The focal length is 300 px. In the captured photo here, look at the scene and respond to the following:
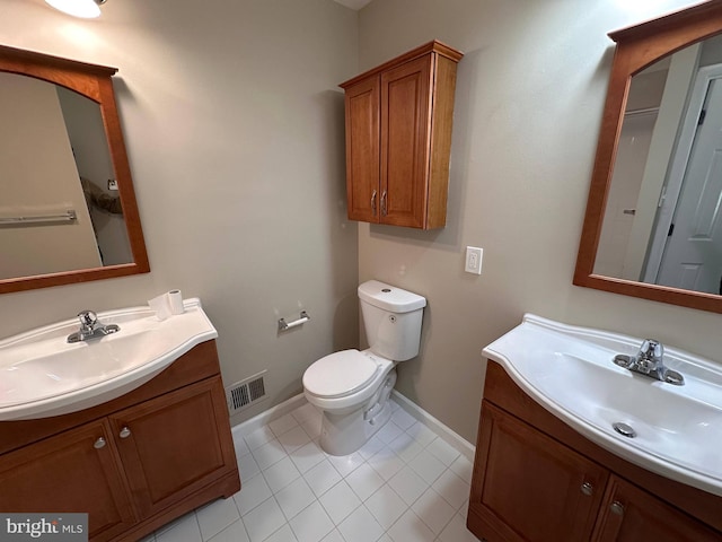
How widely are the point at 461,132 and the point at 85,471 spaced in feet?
6.47

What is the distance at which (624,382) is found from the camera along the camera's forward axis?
0.95m

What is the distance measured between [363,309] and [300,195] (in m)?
0.76

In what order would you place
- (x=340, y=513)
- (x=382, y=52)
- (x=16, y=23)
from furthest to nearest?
1. (x=382, y=52)
2. (x=340, y=513)
3. (x=16, y=23)

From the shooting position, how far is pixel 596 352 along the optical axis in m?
1.06

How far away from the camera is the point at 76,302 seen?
48.8 inches

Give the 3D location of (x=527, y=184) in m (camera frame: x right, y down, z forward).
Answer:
(0.67, -0.35, 1.21)

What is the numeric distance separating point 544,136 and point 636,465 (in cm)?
107

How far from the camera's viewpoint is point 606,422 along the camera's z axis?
852 millimetres

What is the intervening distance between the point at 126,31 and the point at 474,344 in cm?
200

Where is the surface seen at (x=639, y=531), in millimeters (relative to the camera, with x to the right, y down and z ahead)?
(713, 667, 768)

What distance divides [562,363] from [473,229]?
2.14 ft

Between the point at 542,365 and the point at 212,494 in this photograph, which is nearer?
the point at 542,365

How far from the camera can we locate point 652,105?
0.93 metres

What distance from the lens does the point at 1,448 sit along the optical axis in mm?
889

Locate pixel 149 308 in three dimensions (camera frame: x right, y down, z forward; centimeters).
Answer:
(-96, 17, 136)

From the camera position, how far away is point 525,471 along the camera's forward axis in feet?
3.34

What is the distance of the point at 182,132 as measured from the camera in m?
1.33

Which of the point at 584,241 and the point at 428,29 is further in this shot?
the point at 428,29

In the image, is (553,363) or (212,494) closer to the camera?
(553,363)

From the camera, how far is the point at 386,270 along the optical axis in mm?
1880

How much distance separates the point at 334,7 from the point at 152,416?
214cm

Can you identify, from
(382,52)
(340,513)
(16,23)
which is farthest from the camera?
(382,52)
